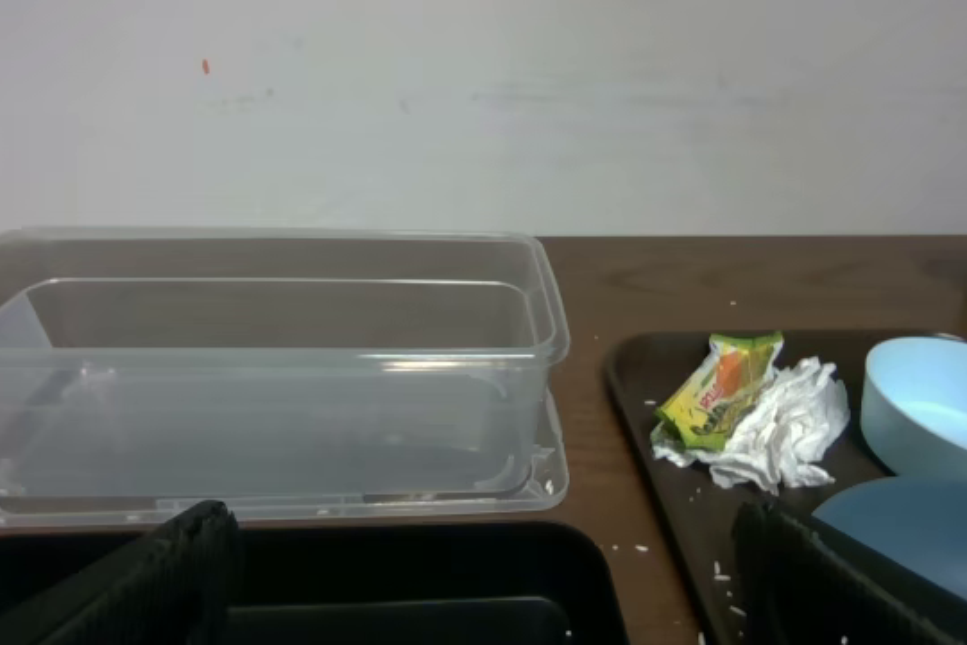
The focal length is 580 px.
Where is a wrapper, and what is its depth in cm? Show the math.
Location: (722, 384)
Edges: (697, 367), (750, 404)
Apparent size = √((750 − 697)² + (404 − 367)²) = 65 px
Physical size ≈ 3.8 cm
Distance = focal length × physical size / apparent size = 580 × 3.8 / 65 = 33.9 cm
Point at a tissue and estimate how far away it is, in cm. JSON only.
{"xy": [785, 430], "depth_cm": 32.5}
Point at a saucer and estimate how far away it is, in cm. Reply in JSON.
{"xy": [964, 404], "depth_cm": 36.6}
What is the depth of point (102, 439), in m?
0.277
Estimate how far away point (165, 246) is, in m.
0.359
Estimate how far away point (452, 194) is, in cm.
58.6
